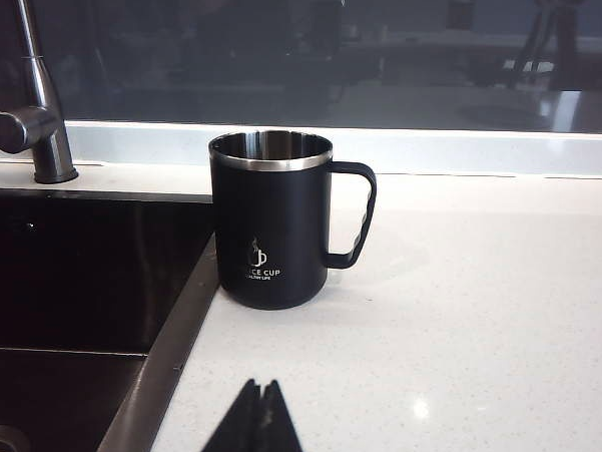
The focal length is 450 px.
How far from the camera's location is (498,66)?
1.836 ft

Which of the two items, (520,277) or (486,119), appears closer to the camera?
(520,277)

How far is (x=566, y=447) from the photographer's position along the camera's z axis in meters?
0.220

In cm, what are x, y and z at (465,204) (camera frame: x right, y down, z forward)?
(18.2, -2.3, 50.4)

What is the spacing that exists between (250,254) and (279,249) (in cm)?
2.0

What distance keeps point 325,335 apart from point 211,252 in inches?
5.49

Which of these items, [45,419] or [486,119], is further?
[486,119]

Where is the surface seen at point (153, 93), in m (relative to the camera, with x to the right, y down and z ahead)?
(-0.192, -0.172, 0.597)

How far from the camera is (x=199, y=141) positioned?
604 millimetres

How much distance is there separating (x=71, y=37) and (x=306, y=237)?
46.2 centimetres

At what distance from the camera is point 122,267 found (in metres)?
0.432

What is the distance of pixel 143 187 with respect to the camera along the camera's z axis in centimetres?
54.2

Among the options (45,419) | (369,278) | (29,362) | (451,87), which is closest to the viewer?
(45,419)

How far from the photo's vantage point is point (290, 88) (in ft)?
1.921

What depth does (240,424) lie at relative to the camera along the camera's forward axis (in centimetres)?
8.0

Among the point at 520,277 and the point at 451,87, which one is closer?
the point at 520,277

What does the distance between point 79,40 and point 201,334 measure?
18.12 inches

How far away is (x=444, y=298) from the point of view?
0.337 m

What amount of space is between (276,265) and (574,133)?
48.6 centimetres

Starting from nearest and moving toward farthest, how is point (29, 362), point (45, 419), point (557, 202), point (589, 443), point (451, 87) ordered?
point (589, 443)
point (45, 419)
point (29, 362)
point (557, 202)
point (451, 87)

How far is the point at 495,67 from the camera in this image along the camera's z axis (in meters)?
0.561

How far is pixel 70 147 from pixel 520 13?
594 millimetres

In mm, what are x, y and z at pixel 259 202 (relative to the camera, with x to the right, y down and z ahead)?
(-26, -14, 284)
